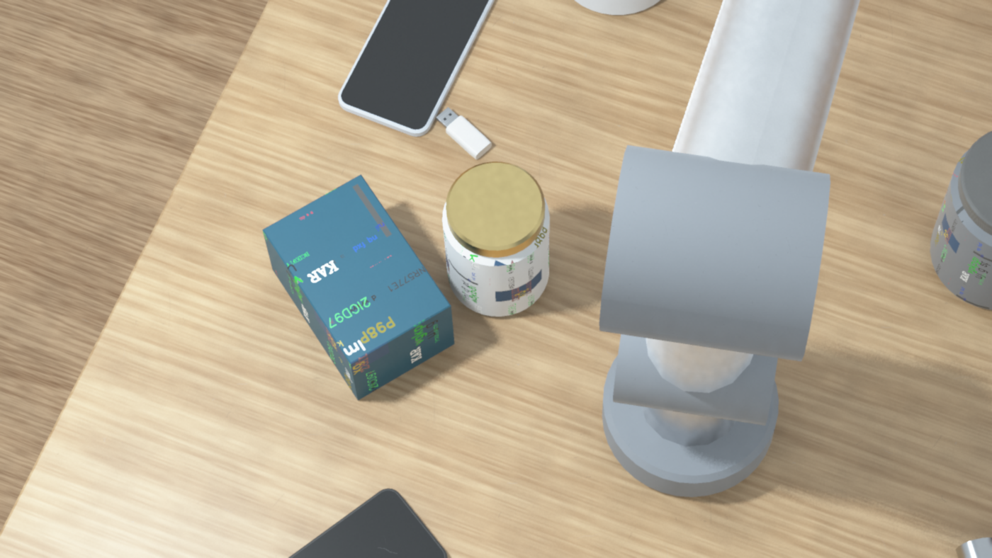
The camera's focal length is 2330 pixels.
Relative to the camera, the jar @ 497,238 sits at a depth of 1.51 metres.
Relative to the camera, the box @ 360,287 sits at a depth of 1.55 metres.
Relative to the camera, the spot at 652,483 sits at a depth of 1.54 metres.
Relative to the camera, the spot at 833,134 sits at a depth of 1.66 metres.
